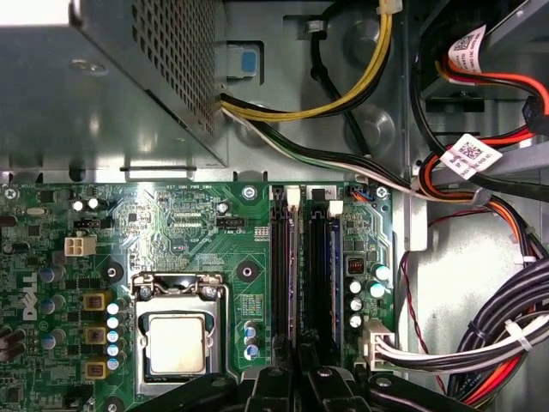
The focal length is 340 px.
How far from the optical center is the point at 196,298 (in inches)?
7.22

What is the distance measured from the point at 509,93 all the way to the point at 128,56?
0.204m

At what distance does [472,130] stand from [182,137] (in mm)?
166

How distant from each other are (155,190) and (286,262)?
0.083 meters

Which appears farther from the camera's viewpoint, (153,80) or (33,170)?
(33,170)

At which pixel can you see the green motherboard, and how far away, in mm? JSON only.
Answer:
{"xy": [171, 215], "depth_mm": 189}

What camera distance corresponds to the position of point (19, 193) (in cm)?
19.0

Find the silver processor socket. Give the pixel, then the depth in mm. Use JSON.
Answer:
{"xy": [176, 343], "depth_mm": 182}

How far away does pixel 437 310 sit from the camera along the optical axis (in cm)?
20.2

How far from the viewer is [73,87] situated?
7.0 cm

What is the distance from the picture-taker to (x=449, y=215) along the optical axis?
20.0 centimetres

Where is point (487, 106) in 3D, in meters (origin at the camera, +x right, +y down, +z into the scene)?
(0.124, -0.060, 0.194)

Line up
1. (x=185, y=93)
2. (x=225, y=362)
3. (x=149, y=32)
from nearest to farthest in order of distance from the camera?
(x=149, y=32) → (x=185, y=93) → (x=225, y=362)

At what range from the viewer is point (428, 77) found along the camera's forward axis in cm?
17.9

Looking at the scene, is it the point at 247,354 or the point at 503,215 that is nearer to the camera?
the point at 503,215

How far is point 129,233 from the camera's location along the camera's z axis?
0.189 meters

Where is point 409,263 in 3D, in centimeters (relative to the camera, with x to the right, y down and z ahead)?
(8.0, 3.1, 19.9)

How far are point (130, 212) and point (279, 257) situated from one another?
0.087 m

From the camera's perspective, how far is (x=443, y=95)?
189mm
